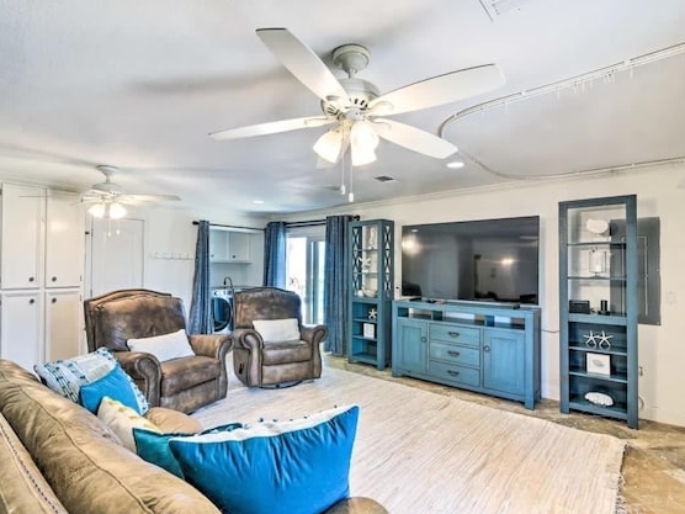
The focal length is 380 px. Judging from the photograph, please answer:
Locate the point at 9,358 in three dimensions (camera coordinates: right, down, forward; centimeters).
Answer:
(-351, 107, 409)

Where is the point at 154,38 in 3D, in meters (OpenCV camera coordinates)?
(-0.78, -0.90, 1.59)

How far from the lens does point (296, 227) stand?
6.47 m

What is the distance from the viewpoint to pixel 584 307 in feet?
11.4

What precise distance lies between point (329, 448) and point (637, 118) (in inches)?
105

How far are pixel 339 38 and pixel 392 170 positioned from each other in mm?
2204

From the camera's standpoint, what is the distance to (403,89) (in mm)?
1423

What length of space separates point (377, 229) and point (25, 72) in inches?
154

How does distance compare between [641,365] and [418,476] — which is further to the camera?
[641,365]

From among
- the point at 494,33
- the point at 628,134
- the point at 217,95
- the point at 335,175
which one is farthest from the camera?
the point at 335,175

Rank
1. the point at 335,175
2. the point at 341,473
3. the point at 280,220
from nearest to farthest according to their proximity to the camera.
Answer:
the point at 341,473
the point at 335,175
the point at 280,220

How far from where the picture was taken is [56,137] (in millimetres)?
2810

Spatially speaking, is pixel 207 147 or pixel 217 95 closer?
pixel 217 95

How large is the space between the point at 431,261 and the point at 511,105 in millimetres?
2650

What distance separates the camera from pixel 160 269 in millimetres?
5703

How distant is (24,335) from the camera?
4.21 meters

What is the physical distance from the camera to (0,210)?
401cm

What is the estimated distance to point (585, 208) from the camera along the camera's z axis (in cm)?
364

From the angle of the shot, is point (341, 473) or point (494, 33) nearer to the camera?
point (341, 473)

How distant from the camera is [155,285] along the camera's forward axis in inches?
222

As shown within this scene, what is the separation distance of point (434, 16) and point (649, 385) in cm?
370

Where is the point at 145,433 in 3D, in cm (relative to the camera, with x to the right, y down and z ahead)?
(-59, 53, 115)

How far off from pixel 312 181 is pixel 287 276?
2898 mm
